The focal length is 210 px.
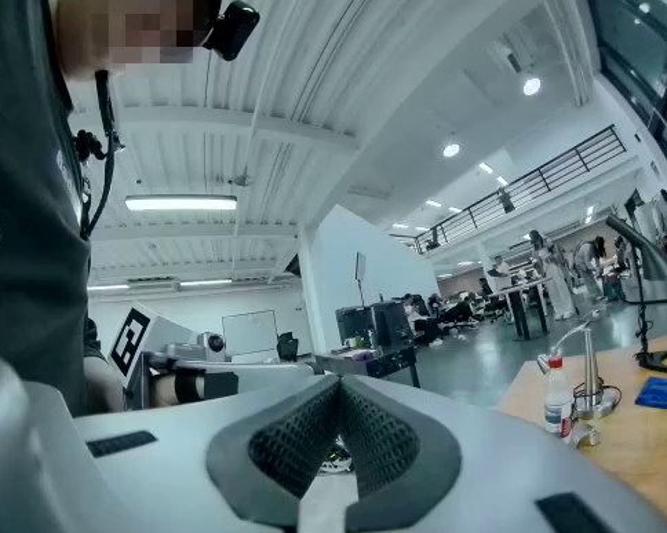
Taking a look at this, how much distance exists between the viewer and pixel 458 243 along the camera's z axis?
5.071 metres

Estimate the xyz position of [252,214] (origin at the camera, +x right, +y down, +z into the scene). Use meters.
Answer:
(-1.198, -0.783, 2.981)

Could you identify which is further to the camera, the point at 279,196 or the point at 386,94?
the point at 279,196

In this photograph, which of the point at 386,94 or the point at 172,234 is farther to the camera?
the point at 172,234

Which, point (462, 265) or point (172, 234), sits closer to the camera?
point (172, 234)

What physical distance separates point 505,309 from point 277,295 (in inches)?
210.47

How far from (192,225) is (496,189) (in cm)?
712.3

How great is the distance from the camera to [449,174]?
193.46 inches

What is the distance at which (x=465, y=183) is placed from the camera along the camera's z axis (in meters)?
5.152

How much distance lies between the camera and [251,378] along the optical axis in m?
0.122

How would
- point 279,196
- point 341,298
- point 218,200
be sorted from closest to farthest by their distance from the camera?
point 218,200
point 279,196
point 341,298

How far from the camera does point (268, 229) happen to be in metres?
3.330

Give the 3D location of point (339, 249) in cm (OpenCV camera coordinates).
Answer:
(10.9, -29.7, 370.2)

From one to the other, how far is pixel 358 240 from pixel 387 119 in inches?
104.24

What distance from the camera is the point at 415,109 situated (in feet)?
4.740

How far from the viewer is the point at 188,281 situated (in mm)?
4374

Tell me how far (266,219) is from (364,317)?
218.5 centimetres

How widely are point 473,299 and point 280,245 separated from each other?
4536mm

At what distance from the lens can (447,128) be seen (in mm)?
3815

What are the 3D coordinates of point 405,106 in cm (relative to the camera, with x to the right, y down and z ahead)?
(56.4, -130.4, 140.8)

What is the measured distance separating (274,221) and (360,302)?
1979 millimetres

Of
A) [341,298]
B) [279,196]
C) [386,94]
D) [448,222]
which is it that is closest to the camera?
[386,94]

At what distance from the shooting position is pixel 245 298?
4923 mm
